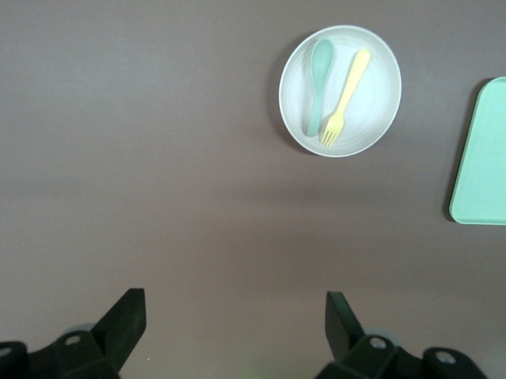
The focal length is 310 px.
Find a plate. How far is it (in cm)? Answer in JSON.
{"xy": [371, 110], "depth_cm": 51.3}
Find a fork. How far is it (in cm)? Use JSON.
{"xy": [336, 121], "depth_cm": 50.5}
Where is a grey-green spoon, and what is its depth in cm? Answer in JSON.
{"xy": [322, 57], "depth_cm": 47.0}
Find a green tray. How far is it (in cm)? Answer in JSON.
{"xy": [478, 200], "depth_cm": 57.9}
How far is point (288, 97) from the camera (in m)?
0.493
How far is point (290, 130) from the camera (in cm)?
49.1
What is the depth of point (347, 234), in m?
0.574
